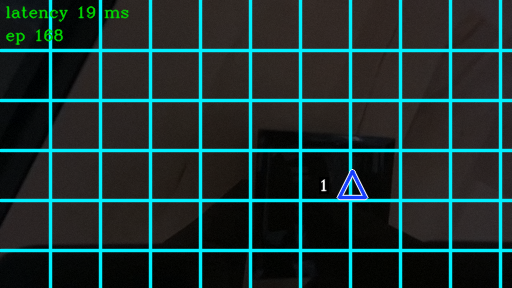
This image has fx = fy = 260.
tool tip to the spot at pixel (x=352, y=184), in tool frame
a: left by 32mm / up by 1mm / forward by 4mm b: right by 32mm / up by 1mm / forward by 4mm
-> b
